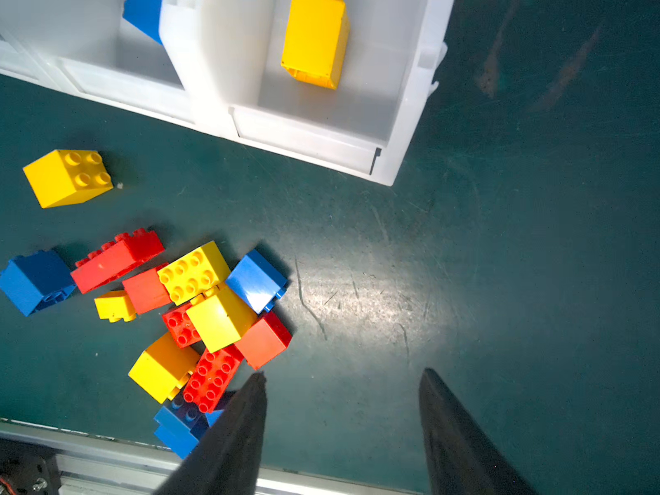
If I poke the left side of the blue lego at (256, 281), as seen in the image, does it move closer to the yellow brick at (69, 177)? No
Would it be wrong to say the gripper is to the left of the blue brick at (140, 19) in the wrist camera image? Yes
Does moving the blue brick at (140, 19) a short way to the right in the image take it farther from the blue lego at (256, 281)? No
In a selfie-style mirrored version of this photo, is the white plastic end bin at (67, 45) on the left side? No
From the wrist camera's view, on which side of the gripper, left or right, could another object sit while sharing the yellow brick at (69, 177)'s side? Left
